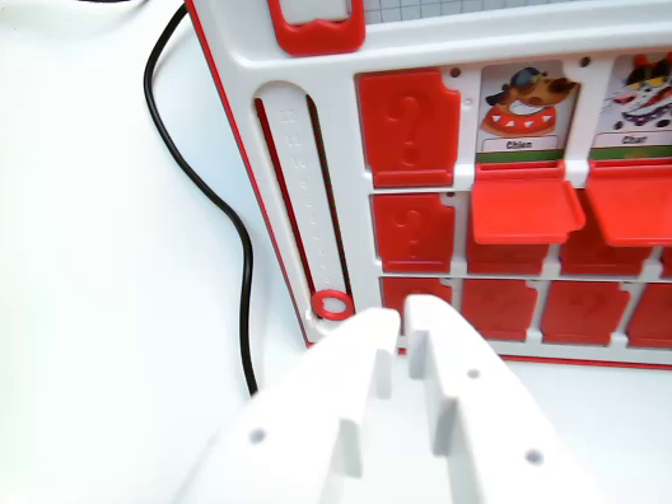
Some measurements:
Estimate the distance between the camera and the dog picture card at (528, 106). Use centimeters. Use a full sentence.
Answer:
Measured from the camera, the dog picture card at (528, 106) is 12.1 centimetres away.
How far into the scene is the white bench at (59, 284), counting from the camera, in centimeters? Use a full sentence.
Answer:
The white bench at (59, 284) is at a depth of 25.7 centimetres.
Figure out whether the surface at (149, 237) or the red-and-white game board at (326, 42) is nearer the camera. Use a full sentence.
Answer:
Comparing the red-and-white game board at (326, 42) and the surface at (149, 237), the smaller distance from the camera belongs to the red-and-white game board at (326, 42).
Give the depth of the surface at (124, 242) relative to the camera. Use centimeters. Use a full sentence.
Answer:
The distance between the camera and the surface at (124, 242) comes out to 24.9 centimetres.
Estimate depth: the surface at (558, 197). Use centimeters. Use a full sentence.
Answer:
From the lens, the surface at (558, 197) is about 12.1 centimetres away.
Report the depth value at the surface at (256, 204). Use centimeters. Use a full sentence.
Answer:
The estimated depth of the surface at (256, 204) from the camera is 23.0 centimetres.
